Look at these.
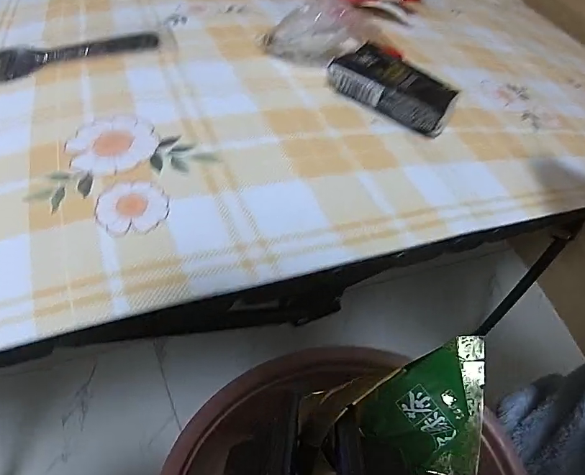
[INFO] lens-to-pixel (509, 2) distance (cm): 63
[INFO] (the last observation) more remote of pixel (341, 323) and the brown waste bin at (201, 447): pixel (341, 323)
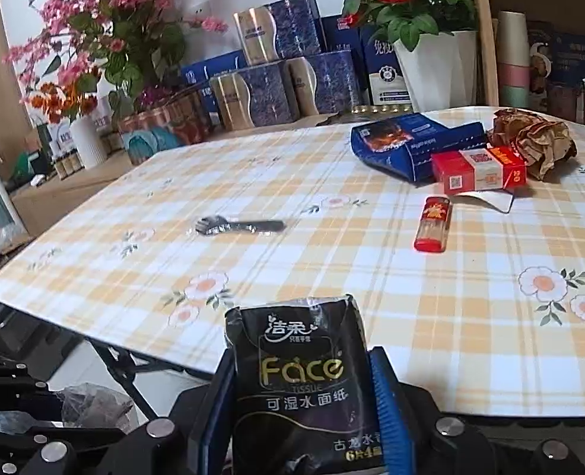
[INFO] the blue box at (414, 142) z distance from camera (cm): 36
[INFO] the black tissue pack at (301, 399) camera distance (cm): 10
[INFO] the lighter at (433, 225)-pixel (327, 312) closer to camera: pixel (327, 312)
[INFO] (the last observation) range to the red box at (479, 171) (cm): 31
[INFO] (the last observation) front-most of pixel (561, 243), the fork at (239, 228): pixel (561, 243)
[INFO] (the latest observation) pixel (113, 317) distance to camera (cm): 30
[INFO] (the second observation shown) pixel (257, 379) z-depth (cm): 11
